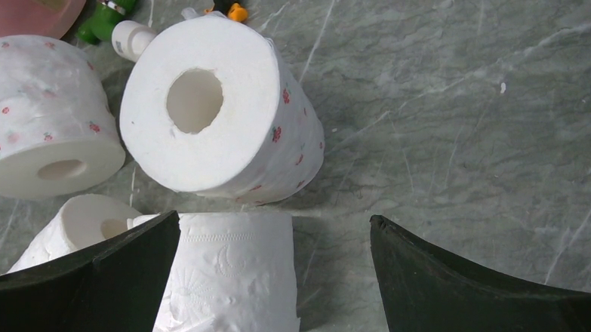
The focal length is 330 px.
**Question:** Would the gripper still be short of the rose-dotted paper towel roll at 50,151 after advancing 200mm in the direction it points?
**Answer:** no

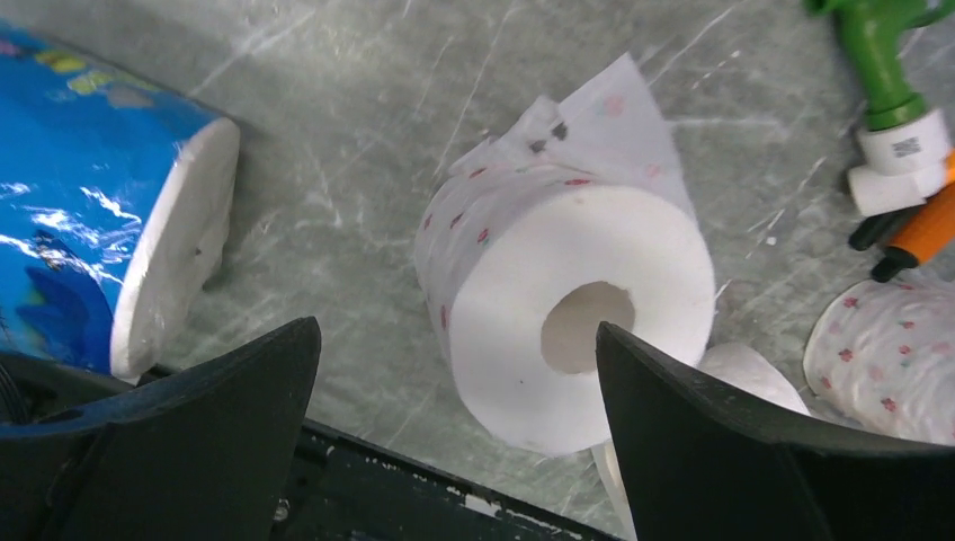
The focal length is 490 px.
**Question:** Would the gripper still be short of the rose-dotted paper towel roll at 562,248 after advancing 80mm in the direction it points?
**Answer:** no

